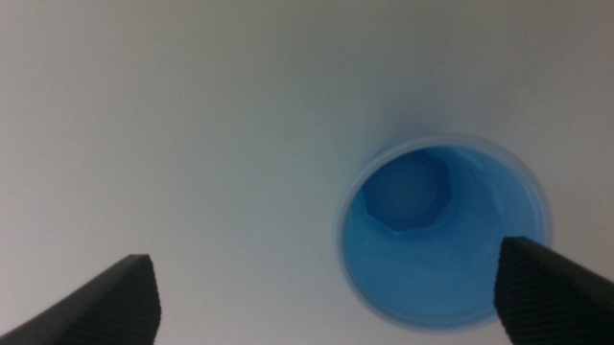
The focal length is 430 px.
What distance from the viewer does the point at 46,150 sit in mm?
231

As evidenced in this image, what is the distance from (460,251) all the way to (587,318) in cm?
14.5

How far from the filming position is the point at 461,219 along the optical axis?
219mm

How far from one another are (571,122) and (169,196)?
0.671ft

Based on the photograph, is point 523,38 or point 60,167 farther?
point 60,167

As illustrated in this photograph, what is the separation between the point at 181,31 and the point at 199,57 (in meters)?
0.01

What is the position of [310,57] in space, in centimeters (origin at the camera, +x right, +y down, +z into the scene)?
(-0.1, -5.8, 21.3)

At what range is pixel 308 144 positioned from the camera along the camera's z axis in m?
0.22

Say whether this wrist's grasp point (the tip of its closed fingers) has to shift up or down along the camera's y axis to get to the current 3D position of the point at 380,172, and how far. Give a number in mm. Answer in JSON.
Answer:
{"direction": "up", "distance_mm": 29}

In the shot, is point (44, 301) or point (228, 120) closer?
point (228, 120)

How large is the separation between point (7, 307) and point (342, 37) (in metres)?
0.24

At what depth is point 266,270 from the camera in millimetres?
235

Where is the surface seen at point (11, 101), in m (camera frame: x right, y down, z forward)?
(-0.158, -0.039, 0.229)

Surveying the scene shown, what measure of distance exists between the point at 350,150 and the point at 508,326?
0.14 meters

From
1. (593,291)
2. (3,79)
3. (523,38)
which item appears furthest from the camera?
(3,79)

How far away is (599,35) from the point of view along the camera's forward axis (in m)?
0.20

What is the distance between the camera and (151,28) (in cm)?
21.8

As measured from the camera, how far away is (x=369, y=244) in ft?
0.74

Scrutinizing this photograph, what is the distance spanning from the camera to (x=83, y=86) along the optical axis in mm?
225

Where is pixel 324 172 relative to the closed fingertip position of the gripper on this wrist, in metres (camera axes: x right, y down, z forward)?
(0.003, -0.029, 0.104)

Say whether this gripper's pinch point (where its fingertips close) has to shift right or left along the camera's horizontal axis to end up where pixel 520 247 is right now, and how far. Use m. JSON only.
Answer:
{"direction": "right", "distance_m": 0.045}

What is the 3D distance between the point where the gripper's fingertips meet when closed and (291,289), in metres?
0.12

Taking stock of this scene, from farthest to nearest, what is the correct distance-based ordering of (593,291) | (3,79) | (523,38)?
(3,79) → (523,38) → (593,291)

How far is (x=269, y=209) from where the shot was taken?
0.23m

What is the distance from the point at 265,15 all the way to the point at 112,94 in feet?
0.29

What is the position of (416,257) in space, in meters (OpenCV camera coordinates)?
(0.054, 0.043, 0.223)

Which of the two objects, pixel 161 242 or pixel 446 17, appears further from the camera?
pixel 161 242
